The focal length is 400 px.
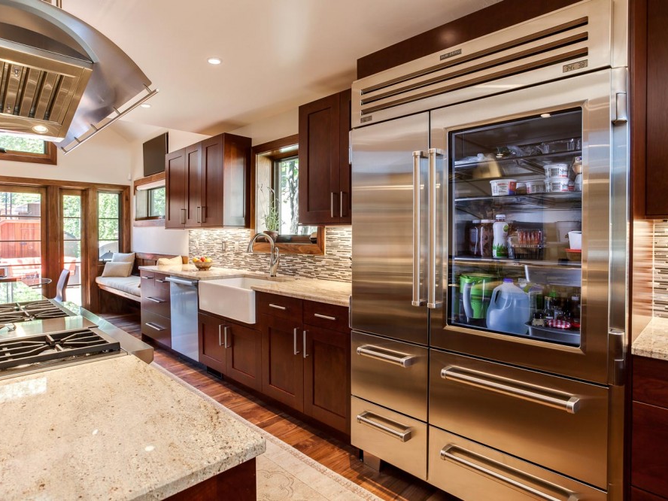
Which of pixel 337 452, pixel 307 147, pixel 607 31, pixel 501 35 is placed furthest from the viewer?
pixel 307 147

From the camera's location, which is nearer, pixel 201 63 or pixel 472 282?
pixel 472 282

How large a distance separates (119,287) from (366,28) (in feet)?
16.4

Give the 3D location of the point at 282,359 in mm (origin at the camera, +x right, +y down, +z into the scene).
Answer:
(-366, 774, 2828)

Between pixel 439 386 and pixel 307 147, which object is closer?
pixel 439 386

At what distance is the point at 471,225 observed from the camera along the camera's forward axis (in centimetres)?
193

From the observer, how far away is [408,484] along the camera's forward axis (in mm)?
2097

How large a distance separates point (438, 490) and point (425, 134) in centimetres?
178

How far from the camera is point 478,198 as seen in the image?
6.23ft

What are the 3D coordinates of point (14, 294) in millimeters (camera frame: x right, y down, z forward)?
(-1964, 270, 2427)

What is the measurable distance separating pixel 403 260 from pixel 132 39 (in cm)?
206

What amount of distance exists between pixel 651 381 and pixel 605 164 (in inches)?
30.7

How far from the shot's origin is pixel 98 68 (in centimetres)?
133

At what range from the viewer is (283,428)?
106 inches

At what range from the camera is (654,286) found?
190 cm

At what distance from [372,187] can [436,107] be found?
509 mm

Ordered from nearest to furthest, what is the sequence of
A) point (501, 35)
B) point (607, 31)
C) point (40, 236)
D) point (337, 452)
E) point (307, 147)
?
point (607, 31), point (501, 35), point (337, 452), point (307, 147), point (40, 236)

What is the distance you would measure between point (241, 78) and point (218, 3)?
3.19 ft

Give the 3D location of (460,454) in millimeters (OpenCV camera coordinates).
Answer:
(575, 933, 1839)

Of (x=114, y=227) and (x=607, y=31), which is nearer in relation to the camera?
(x=607, y=31)

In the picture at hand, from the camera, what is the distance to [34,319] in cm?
169

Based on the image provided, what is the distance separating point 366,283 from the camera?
218cm

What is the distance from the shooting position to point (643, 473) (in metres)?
1.43
